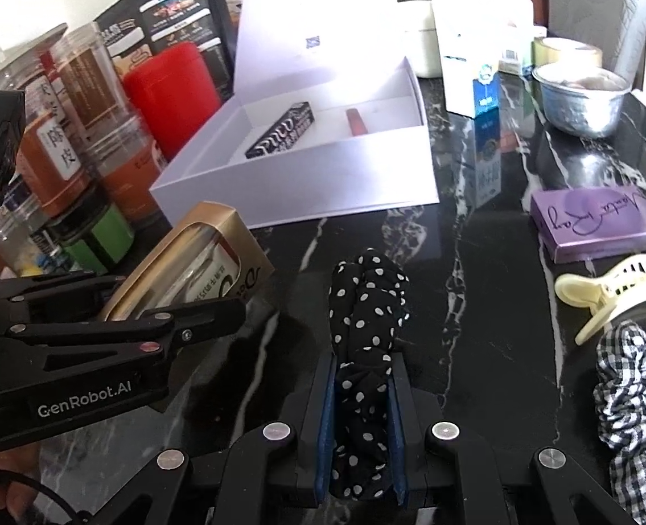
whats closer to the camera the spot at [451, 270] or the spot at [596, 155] spot at [451, 270]
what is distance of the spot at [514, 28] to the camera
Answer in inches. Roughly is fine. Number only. 13
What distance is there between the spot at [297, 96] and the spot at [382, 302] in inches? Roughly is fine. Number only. 14
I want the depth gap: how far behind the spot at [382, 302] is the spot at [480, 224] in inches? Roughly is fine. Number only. 3
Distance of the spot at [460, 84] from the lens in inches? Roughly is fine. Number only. 12
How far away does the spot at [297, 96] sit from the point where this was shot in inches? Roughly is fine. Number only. 16
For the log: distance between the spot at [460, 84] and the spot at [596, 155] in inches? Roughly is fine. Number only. 6
